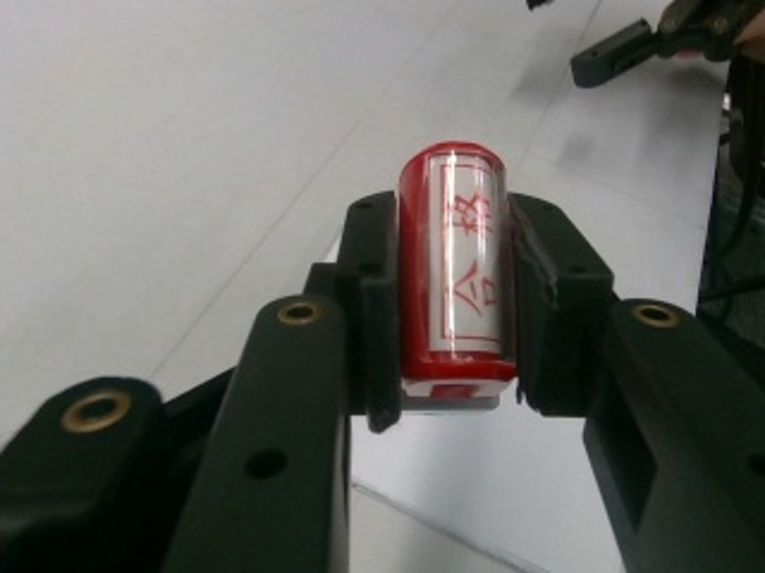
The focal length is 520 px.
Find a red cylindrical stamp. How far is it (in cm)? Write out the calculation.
Pixel: (453, 208)
Edges: (451, 142), (459, 397)
Span in the image = √((459 − 451)² + (397 − 142)²) = 255 px
Physical span ≈ 5.1 cm
Depth = focal length × physical span ÷ span in the image = 520 × 5.1 ÷ 255 = 10.4 cm
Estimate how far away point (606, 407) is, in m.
0.080
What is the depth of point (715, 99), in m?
0.357
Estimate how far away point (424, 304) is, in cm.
9.7
